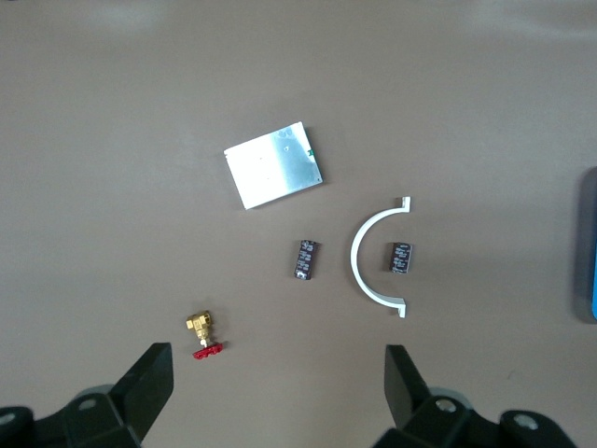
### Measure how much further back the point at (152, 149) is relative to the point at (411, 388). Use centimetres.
49 cm

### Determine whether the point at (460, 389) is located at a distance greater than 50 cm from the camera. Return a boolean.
true

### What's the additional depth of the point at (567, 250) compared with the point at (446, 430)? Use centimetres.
51 cm

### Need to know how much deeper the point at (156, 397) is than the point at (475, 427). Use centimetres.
4 cm

